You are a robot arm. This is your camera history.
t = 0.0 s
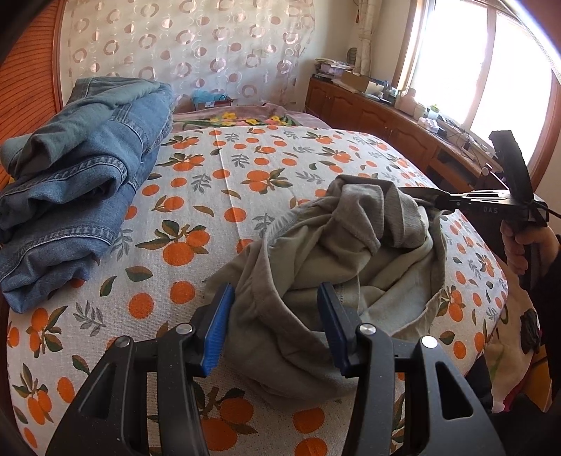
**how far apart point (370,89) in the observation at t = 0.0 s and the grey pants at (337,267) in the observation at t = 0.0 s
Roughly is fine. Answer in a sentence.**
The direct distance between point (370,89) in the observation at t = 0.0 s and the grey pants at (337,267) in the observation at t = 0.0 s works out to 1892 mm.

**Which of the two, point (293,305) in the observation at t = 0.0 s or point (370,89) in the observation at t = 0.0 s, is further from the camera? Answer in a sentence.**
Between point (293,305) in the observation at t = 0.0 s and point (370,89) in the observation at t = 0.0 s, the one lying at greater depth is point (370,89) in the observation at t = 0.0 s.

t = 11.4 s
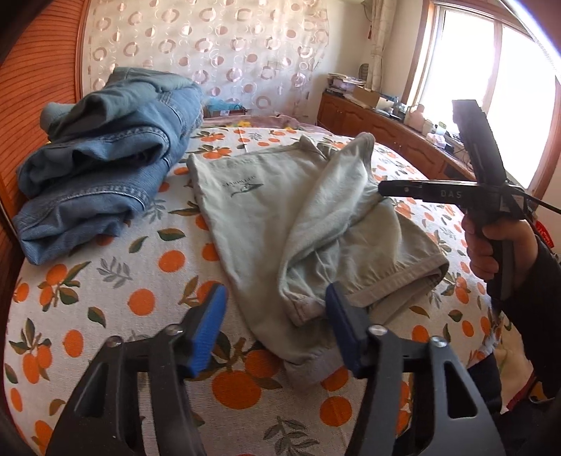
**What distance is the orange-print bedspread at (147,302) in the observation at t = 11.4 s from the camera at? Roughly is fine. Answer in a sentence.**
Looking through the camera, the orange-print bedspread at (147,302) in the observation at t = 11.4 s is about 124 mm away.

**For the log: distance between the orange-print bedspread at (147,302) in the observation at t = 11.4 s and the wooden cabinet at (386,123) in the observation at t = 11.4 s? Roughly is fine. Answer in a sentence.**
In the real scene, the orange-print bedspread at (147,302) in the observation at t = 11.4 s and the wooden cabinet at (386,123) in the observation at t = 11.4 s are separated by 1819 mm, point to point.

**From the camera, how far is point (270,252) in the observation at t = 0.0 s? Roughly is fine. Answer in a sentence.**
Point (270,252) in the observation at t = 0.0 s has a depth from the camera of 128 mm.

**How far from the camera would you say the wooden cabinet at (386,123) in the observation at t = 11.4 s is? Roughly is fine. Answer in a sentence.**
The distance between the lens and the wooden cabinet at (386,123) in the observation at t = 11.4 s is 1370 mm.

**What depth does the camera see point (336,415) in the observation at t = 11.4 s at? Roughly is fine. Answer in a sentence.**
Measured from the camera, point (336,415) in the observation at t = 11.4 s is 92 mm away.

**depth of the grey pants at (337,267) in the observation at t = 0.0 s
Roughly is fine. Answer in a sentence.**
The picture puts the grey pants at (337,267) in the observation at t = 0.0 s at a depth of 134 mm.

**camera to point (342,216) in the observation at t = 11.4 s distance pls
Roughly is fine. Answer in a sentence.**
Looking through the camera, point (342,216) in the observation at t = 11.4 s is about 180 mm away.

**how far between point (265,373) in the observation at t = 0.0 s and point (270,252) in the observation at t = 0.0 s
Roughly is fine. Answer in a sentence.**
The actual distance between point (265,373) in the observation at t = 0.0 s and point (270,252) in the observation at t = 0.0 s is close to 70 mm.

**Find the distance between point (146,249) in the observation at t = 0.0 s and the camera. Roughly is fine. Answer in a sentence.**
In camera coordinates, point (146,249) in the observation at t = 0.0 s has a depth of 163 mm.

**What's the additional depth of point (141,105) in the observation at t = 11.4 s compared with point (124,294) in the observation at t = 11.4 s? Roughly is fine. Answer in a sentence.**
Taking point (124,294) in the observation at t = 11.4 s as the reference, point (141,105) in the observation at t = 11.4 s is farther away by 21 mm.

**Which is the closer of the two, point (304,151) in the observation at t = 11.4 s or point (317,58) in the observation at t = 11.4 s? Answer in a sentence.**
Of point (304,151) in the observation at t = 11.4 s and point (317,58) in the observation at t = 11.4 s, the camera is closer to point (304,151) in the observation at t = 11.4 s.

